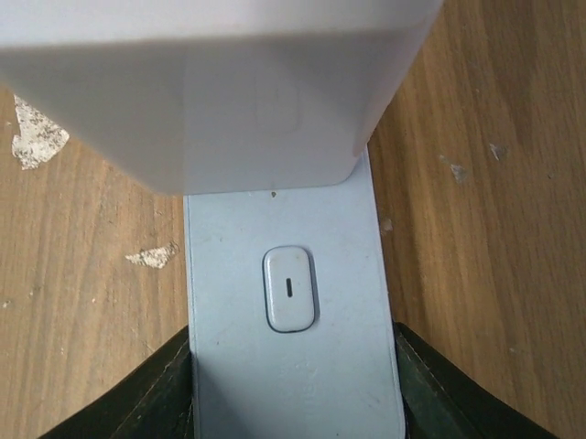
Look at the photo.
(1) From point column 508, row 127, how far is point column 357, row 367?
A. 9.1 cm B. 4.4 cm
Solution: A
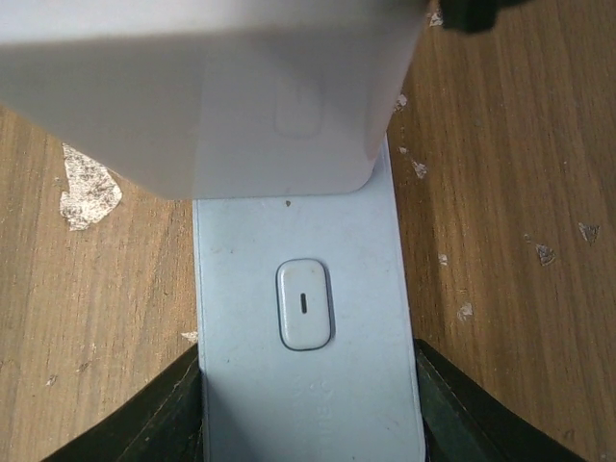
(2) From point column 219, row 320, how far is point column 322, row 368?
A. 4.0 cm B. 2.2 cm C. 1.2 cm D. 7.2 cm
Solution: B
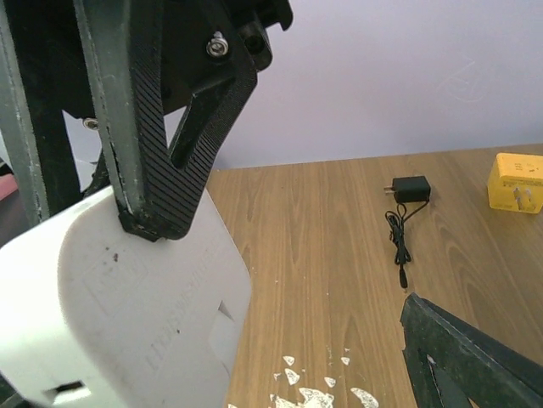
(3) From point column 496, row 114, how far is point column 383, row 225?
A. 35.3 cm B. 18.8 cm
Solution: A
